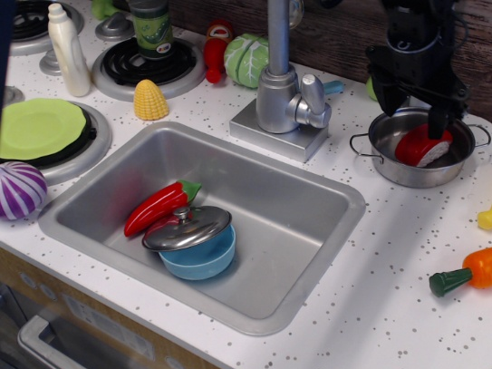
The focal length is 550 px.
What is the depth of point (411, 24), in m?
0.401
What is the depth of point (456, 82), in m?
0.447
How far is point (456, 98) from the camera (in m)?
0.440
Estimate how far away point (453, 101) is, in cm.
45.4
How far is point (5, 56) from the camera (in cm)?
14.7
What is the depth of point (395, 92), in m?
0.512
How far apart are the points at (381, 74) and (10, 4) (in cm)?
38.4
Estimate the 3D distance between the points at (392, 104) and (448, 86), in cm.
8.1
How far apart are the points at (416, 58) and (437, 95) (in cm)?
5.3
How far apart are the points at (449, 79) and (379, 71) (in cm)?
6.7
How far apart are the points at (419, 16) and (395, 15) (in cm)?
1.9
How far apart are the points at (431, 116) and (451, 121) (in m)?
0.039
